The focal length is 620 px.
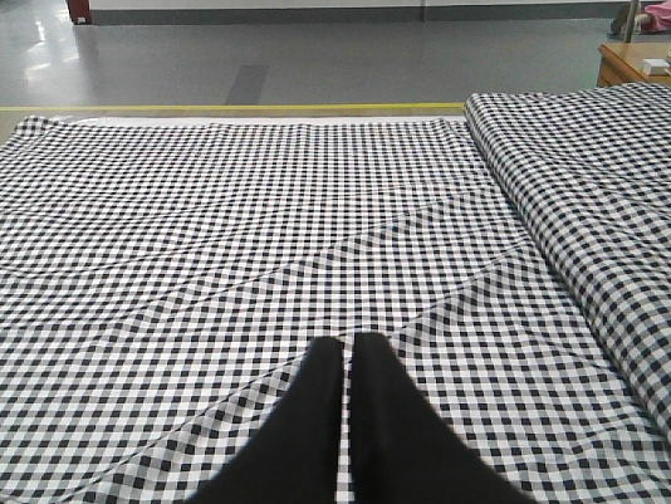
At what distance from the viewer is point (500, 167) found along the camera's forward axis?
1122 millimetres

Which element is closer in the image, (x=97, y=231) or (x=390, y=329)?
(x=390, y=329)

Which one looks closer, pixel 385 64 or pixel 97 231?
pixel 97 231

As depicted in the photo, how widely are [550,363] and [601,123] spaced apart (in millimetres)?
631

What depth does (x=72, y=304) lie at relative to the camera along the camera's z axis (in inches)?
34.41

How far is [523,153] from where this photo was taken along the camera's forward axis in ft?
3.591

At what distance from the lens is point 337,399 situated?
3.71 inches

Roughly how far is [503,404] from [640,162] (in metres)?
0.568

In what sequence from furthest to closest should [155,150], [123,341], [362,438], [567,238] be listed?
[155,150]
[567,238]
[123,341]
[362,438]

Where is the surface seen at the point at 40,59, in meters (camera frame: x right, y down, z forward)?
(-1.944, -1.273, 4.117)

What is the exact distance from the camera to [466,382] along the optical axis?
0.726m

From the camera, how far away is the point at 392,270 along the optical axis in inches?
36.30

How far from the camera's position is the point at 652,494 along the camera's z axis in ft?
1.924

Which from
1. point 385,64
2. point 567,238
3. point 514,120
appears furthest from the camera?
point 385,64

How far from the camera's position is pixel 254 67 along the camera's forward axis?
377.0 cm

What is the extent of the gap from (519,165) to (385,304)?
399 millimetres

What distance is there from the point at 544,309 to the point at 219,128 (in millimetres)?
902

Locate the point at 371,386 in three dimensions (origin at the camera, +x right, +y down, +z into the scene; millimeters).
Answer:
(6, 21, 96)

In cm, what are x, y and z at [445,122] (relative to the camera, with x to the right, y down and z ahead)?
(25.6, -30.1, 142.8)

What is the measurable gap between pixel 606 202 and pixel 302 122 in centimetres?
77.7

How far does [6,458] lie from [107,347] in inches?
6.78

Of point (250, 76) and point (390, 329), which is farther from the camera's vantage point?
point (250, 76)

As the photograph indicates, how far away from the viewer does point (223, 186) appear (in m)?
1.183
